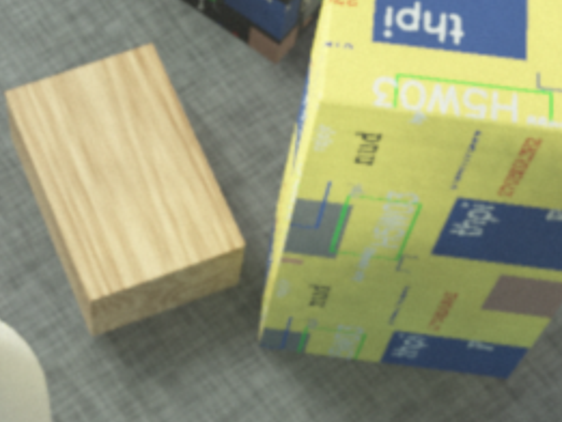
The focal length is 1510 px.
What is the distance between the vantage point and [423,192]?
0.439 m

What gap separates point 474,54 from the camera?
16.04 inches

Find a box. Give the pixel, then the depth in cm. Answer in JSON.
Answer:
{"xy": [459, 166], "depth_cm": 42.3}

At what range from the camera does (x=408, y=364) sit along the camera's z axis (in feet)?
1.856

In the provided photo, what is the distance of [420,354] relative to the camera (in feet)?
1.819

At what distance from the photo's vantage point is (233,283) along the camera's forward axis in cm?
57.2

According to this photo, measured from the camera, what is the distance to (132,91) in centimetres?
56.5

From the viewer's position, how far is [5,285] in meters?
0.565

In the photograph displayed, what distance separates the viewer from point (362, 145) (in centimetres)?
41.7
